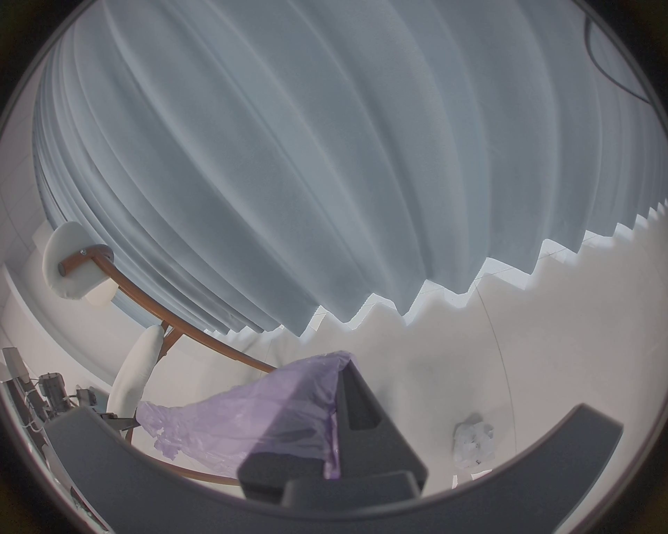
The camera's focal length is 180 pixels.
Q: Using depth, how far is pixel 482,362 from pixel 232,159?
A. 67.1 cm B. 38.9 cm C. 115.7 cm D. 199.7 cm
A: A
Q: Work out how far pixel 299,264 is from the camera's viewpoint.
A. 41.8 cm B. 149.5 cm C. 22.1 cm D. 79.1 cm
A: A
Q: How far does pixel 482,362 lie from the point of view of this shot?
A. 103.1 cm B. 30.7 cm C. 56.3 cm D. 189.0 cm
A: B
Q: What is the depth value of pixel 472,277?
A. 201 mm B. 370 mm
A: B
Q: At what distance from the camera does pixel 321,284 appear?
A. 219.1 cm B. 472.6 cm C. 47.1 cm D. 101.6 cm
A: C
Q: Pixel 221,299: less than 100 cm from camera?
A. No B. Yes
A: B
